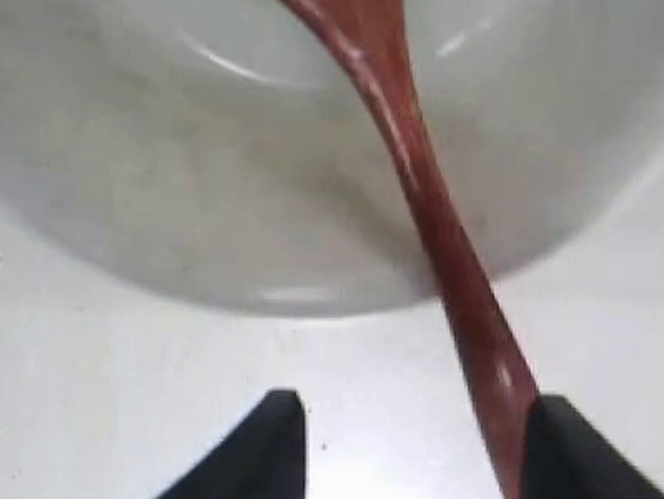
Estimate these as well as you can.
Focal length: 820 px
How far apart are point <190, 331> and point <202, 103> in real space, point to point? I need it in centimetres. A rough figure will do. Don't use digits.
eight centimetres
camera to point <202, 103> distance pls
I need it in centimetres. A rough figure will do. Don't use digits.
seventeen centimetres
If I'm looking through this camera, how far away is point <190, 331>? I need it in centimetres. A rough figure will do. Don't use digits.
twenty-two centimetres
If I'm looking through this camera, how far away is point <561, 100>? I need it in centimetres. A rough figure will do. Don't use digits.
fifteen centimetres
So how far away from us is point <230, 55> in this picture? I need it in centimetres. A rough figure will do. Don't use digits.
seventeen centimetres
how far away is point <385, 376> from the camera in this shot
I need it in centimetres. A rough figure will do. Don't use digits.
twenty-four centimetres
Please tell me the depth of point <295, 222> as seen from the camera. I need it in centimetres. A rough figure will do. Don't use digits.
sixteen centimetres
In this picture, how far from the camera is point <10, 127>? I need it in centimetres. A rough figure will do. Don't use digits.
fourteen centimetres
